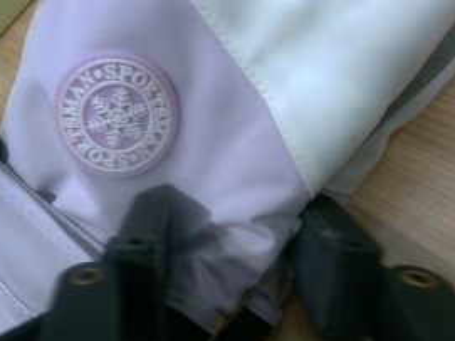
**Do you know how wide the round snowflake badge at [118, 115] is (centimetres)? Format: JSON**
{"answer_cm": 3.0}

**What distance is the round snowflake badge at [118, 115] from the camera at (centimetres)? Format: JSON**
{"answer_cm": 9.4}

